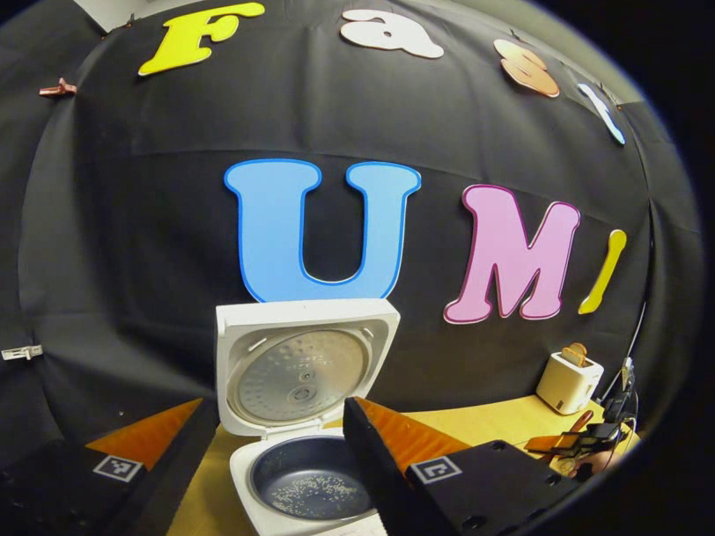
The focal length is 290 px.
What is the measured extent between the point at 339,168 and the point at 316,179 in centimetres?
4.5

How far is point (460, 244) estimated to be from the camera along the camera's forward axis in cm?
49.6

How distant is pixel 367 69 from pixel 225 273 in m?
0.52

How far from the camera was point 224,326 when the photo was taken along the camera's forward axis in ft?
0.78

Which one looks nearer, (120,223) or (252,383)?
(252,383)

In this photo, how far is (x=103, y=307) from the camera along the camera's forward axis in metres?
0.42

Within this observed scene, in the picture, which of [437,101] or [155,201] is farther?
[437,101]

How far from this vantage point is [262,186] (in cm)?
42.1

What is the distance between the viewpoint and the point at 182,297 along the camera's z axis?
0.46 meters

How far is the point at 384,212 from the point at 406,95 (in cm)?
26.6

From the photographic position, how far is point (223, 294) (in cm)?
46.3

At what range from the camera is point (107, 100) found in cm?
32.4

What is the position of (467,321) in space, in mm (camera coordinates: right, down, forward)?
(230, 119, 540)

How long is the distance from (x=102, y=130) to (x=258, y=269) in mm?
498

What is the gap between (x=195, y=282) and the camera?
450 millimetres

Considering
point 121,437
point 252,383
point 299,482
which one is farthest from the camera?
point 299,482

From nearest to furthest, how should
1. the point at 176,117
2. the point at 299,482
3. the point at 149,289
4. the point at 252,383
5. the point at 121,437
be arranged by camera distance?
the point at 121,437 → the point at 252,383 → the point at 299,482 → the point at 176,117 → the point at 149,289

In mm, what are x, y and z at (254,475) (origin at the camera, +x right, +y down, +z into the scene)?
(-104, 298, 245)

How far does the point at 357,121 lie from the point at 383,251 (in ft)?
0.85

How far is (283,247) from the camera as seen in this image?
450 millimetres

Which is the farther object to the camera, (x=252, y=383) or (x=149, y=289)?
(x=149, y=289)

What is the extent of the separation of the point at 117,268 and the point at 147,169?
23.9cm

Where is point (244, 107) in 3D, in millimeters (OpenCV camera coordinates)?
(-176, -327, 394)
